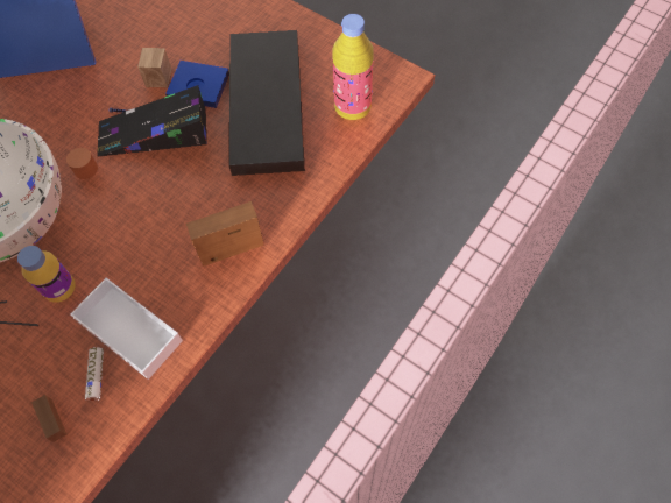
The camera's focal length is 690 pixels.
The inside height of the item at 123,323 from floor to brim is 2.9 cm.
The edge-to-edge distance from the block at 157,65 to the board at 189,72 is 0.8 cm.
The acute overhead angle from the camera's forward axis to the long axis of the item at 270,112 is 1 degree.
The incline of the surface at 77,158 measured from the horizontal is 0 degrees.
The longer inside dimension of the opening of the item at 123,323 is 12.8 cm.
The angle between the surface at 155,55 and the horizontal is 0 degrees.
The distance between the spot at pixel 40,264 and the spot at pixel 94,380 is 16.2 cm.
